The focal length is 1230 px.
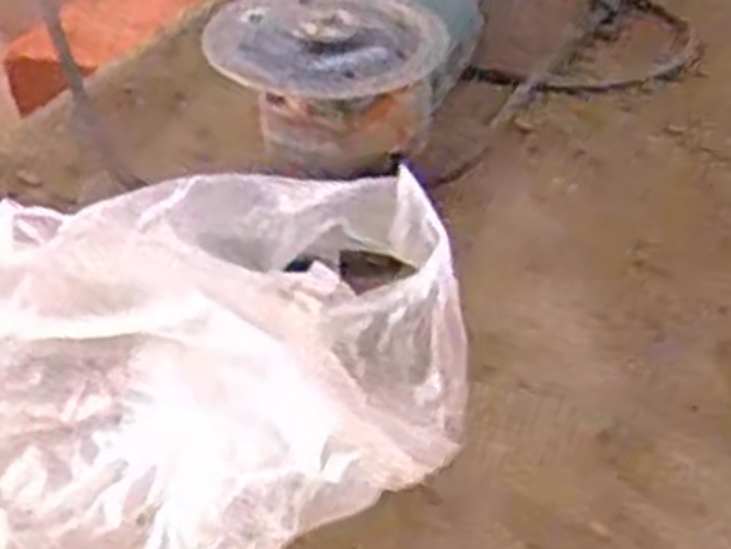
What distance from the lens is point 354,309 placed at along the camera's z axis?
0.428 m

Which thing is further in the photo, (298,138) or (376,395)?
(298,138)

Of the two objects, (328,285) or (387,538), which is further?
(328,285)

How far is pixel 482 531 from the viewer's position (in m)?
0.387

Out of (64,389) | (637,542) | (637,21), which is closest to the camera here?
(637,542)

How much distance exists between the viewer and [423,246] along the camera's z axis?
0.432 m

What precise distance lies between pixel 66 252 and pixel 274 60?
12.3 centimetres

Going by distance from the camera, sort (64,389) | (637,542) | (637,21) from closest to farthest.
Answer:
1. (637,542)
2. (64,389)
3. (637,21)

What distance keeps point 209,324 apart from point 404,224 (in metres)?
0.084

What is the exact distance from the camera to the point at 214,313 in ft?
1.310

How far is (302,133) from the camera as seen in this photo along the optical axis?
509 millimetres

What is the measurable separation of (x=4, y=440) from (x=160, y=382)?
0.187 ft

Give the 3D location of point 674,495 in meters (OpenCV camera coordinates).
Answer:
(0.100, 0.072, 0.392)

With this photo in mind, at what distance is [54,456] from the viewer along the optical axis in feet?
1.336

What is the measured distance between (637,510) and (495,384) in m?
0.080

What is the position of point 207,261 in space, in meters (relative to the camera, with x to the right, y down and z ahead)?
(-0.055, -0.004, 0.430)

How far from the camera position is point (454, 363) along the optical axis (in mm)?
408

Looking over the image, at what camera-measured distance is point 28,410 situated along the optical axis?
420mm

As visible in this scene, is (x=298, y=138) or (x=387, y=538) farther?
(x=298, y=138)

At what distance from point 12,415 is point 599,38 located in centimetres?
44.3

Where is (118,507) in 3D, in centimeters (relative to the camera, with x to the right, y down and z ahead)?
(-7.6, 7.1, 37.9)

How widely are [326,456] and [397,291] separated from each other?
8.1cm

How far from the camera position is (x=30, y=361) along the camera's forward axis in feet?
1.375
